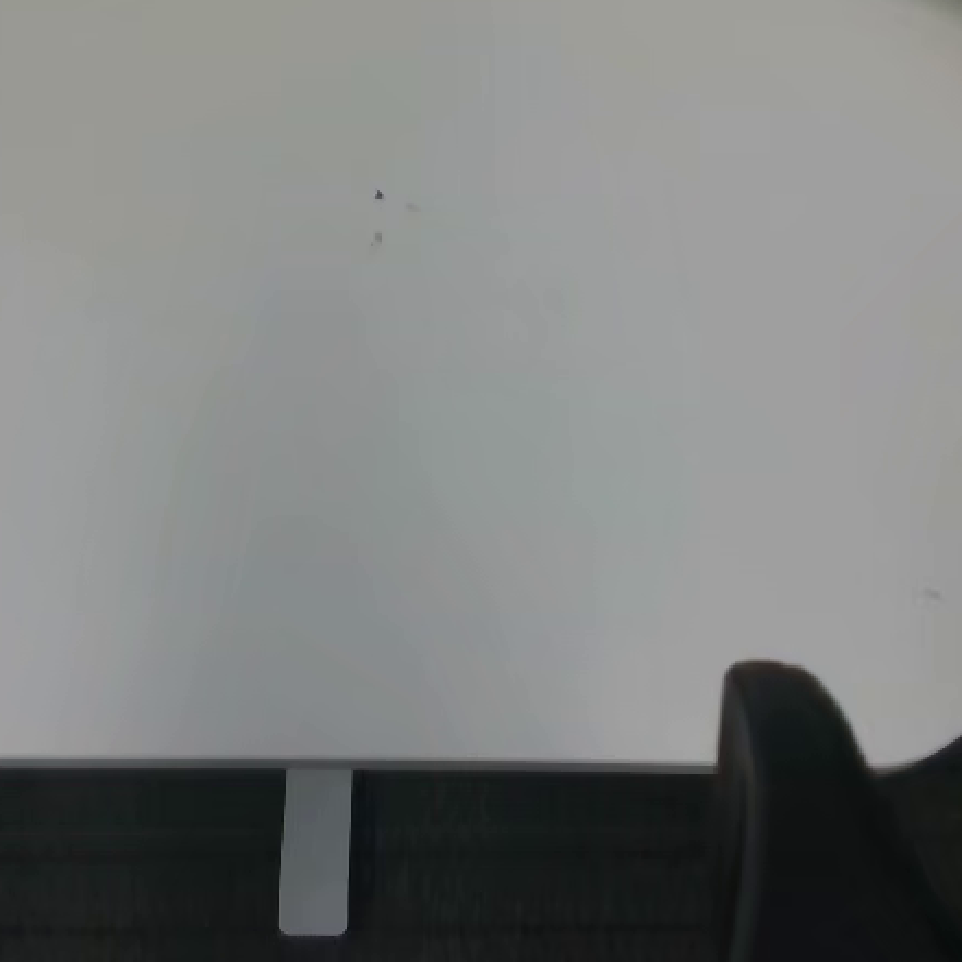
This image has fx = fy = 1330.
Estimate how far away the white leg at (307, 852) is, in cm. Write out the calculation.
True size ~ 6.1 cm
Endpoints: (283, 852), (348, 854)
Size in the image = sqrt((348 - 283)**2 + (854 - 852)**2) = 65 px
Distance = focal length * true size / size in the image = 1330 * 6.1 / 65 = 124.8 cm
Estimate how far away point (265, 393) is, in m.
0.518
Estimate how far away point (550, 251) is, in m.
0.541
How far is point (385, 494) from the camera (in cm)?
50.0
